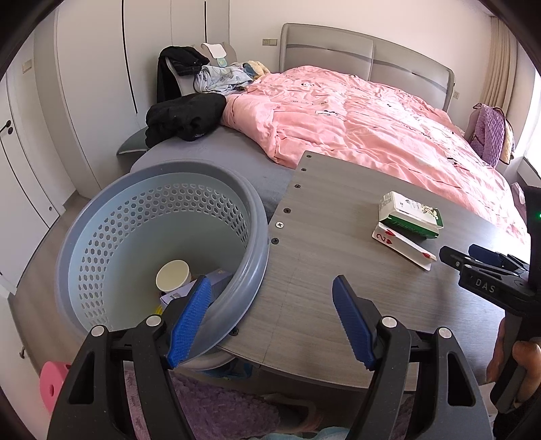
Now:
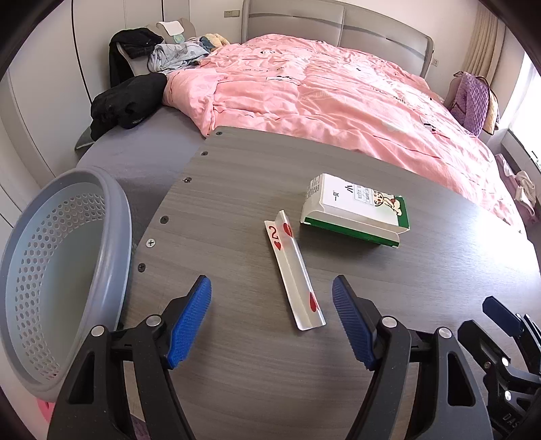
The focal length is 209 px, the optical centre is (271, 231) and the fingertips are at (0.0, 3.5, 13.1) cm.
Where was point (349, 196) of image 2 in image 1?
[408, 206]
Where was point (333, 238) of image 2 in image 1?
[401, 233]
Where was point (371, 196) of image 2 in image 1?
[420, 207]
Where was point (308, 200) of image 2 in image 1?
[384, 207]
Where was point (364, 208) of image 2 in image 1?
[417, 213]
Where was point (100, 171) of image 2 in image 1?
[223, 166]
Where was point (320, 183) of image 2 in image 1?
[392, 197]
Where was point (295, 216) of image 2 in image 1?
[375, 218]
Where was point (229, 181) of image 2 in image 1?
[328, 191]
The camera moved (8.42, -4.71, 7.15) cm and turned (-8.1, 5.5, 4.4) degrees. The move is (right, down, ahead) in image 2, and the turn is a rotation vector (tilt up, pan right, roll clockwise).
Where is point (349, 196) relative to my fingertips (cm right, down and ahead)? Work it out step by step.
In image 1: (408, 206)
Lens distortion: too large to triangulate
Estimated depth: about 15.3 cm
Right of the camera: about 6.1 cm
Down from the camera: about -2.7 cm
Offset = (right, down, depth) - fingertips = (6.1, -2.7, 15.3) - (0.0, 3.5, 13.1) = (6.1, -6.2, 2.2) cm
Is that point where the fingertips would close? no
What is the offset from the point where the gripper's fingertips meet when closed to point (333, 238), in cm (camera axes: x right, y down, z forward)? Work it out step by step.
In image 1: (401, 233)
Lens distortion: large, but it mostly cancels out here
Without the rotation = (401, 233) rotated by (8.1, -5.5, -4.4) degrees = (375, 195)
Shift in y = 195 - 238 = -43 px
Pixels from centre = 195 - 231 = -36 px
Depth = (focal length * move down - pixels from centre * move ahead) / shift = (209 * (-4.71) - (-36) * 7.15) / (-43) = (-984.39 - (-257.4)) / (-43) = -726.99 / (-43) = 16.9 cm
Right of the camera: about 5.2 cm
Down from the camera: about 0.6 cm
Offset = (right, down, depth) - fingertips = (5.2, 0.6, 16.9) - (0.0, 3.5, 13.1) = (5.2, -2.9, 3.8) cm
Is that point where the fingertips would close? no
